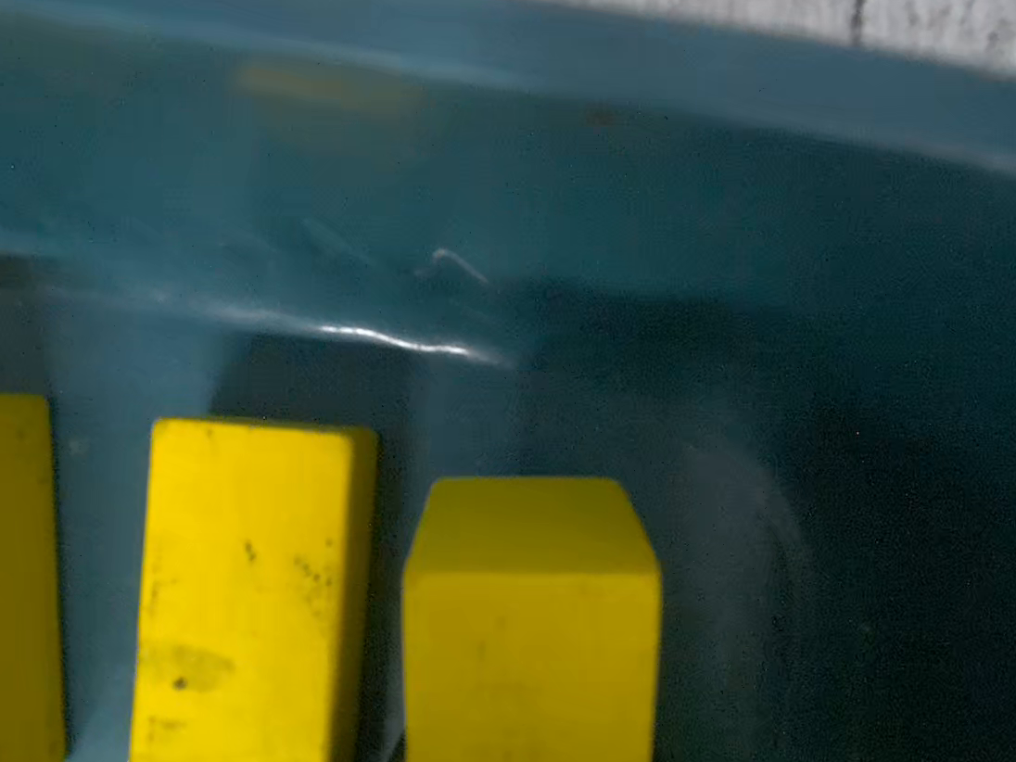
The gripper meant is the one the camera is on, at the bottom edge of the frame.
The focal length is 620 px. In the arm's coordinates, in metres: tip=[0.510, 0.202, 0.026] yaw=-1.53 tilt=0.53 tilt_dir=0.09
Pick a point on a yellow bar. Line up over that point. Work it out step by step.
Yellow bar: at (527, 705)
Spot straight below the gripper: (529, 755)
Offset right in the picture: about 0.001 m
Offset up in the picture: about 0.019 m
Picture right, in the arm's axes = (cos(yaw), sin(yaw)) = (cos(-1.53), sin(-1.53)) = (0.041, -0.999)
Picture up, in the arm's axes = (-sin(yaw), cos(yaw)) = (0.999, 0.041)
Move = offset right * picture right + offset up * picture up = 0.001 * (0.041, -0.999) + 0.019 * (0.999, 0.041) = (0.019, 0.000) m
Goal = tip + move = (0.510, 0.202) + (0.019, 0.000) = (0.529, 0.202) m
Distance to move = sqrt(0.019^2 + 0.000^2) = 0.019 m
Lined up to begin with (within 0.02 m)? 0.019 < 0.02, so yes
